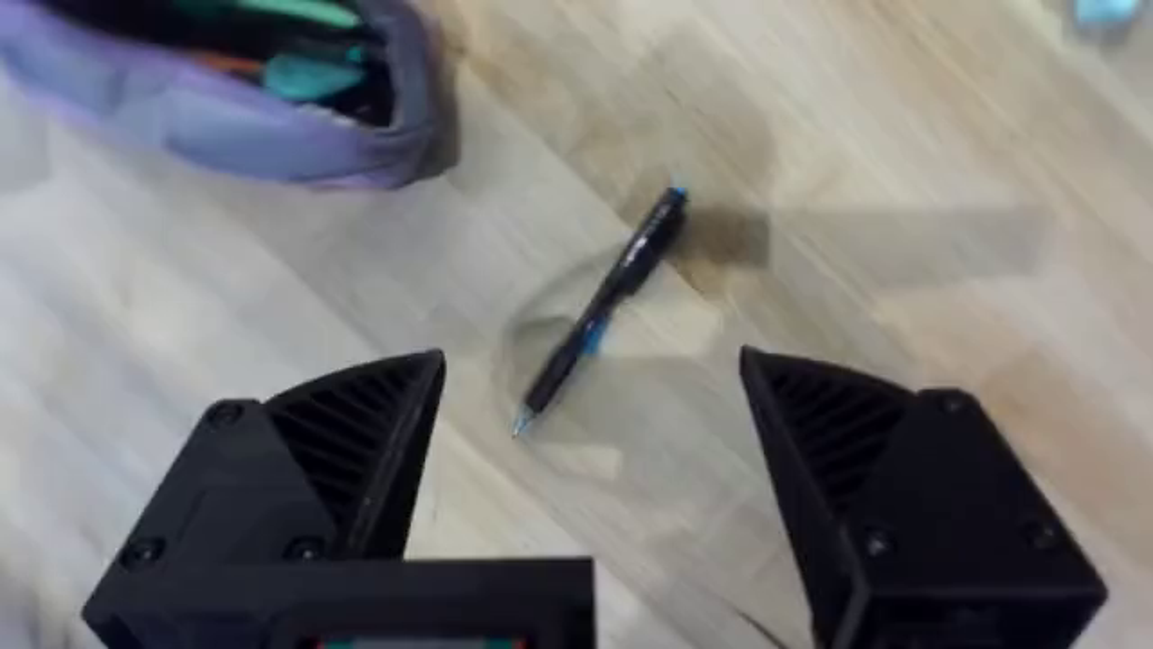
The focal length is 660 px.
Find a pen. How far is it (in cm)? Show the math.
Location: (604, 316)
Opposite edges: (516, 435), (685, 193)
Apparent size = sqrt((685 - 516)^2 + (435 - 193)^2) = 295 px
Actual size ≈ 14.7 cm
Depth = focal length * actual size / apparent size = 660 * 14.7 / 295 = 32.9 cm
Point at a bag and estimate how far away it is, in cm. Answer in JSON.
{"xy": [271, 82], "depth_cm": 27.7}
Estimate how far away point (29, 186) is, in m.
0.351
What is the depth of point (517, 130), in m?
0.316
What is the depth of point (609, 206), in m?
0.316
